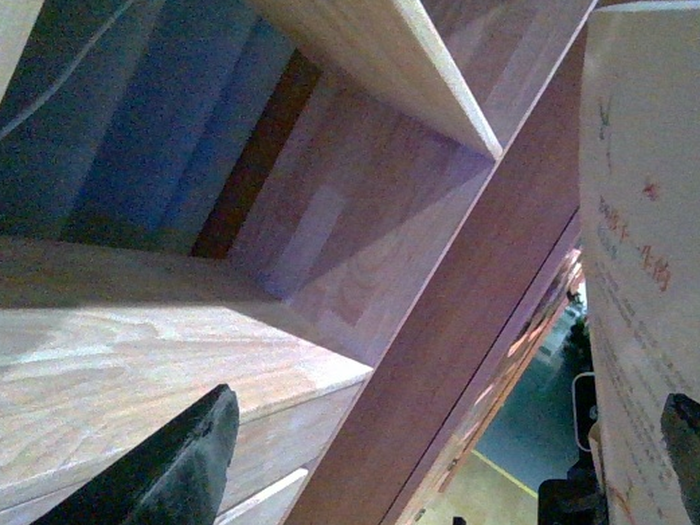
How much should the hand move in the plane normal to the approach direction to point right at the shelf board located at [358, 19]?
Move the gripper 0.040 m to the left and 0.049 m up.
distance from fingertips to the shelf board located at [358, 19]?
It measures 0.370 m.
